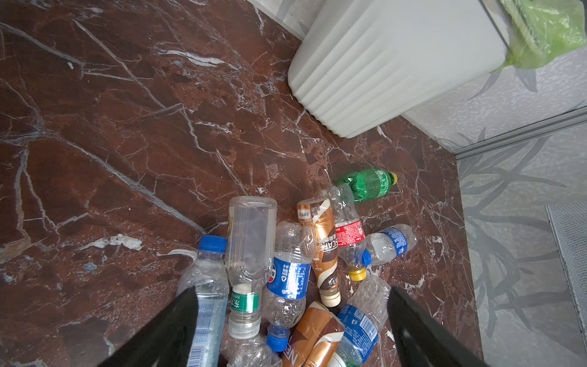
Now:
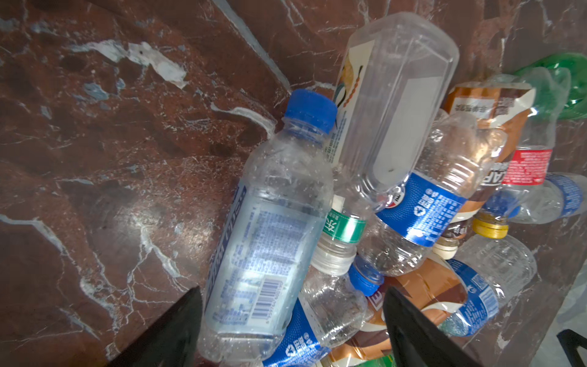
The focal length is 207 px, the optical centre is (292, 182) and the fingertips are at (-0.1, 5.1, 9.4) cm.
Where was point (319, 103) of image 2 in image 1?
[215, 239]
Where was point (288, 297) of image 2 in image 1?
[209, 357]
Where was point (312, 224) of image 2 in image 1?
[217, 304]
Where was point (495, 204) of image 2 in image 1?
[350, 258]
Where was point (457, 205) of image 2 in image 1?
[302, 269]
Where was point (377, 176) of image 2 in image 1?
[249, 267]
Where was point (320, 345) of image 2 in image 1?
out of view
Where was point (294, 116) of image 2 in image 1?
[202, 249]
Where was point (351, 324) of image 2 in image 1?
out of view
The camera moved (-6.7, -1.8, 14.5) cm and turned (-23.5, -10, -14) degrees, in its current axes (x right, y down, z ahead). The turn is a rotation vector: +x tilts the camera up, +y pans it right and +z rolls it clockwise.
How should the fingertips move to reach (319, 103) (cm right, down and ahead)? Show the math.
In image 1: (215, 239)
Lens distortion: small
Without the rotation = (215, 239) rotated by (23.5, 10, 14) degrees = (254, 138)
Parallax in x = 254 − 319 = -65 px
Pixels from centre = 254 − 292 = -38 px
Depth = (focal length × move right − pixels from centre × move ahead) ÷ parallax = (207 × (-6.7) − (-38) × 14.5) ÷ (-65) = (-1386.9 − (-551)) ÷ (-65) = -835.9 ÷ (-65) = 12.9 cm
Right of the camera ≈ 1.7 cm
Down from the camera ≈ -4.6 cm
From the fingertips = (right, down, depth) − fingertips = (1.7, -4.6, 12.9) − (-0.1, 5.1, 9.4) = (1.8, -9.7, 3.5) cm
Between the fingers? no
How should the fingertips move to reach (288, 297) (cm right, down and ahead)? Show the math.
In image 1: (209, 357)
Lens distortion: small, but non-square pixels can throw off triangulation
Depth ≈ 12.7 cm
Right of the camera ≈ -0.3 cm
Down from the camera ≈ 6.6 cm
From the fingertips = (right, down, depth) − fingertips = (-0.3, 6.6, 12.7) − (-0.1, 5.1, 9.4) = (-0.2, 1.5, 3.3) cm
Between the fingers? no
